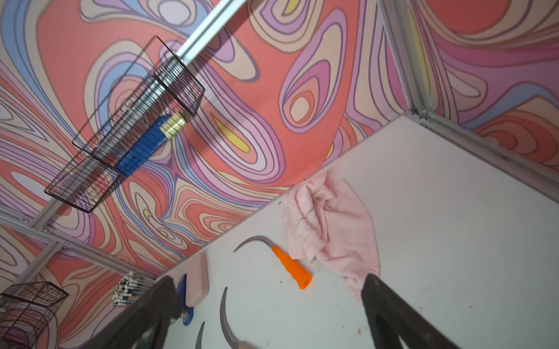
Operator: Depth reading at the spot at pixel 48,15?
Robot: 40.5 cm
Operator: Which one is farther, camera-wise: the spot at pixel 62,17 or the spot at pixel 152,309?
Robot: the spot at pixel 62,17
Operator: whether the spot at pixel 248,316 is farther from the viewer than the spot at pixel 411,217
Robot: yep
Operator: Give the depth of the spot at pixel 78,233 relative to the camera.
Robot: 75.3 cm
Operator: Along the viewing direction, how far away is the spot at pixel 425,195?
Robot: 37.3 cm
Operator: Not the pixel distance, the real one: how far is the spot at pixel 62,17 from the spot at pixel 48,15?
Robot: 2.4 cm
Operator: How much is the distance from the spot at pixel 425,195 to the spot at pixel 78,233?
Robot: 112.0 cm
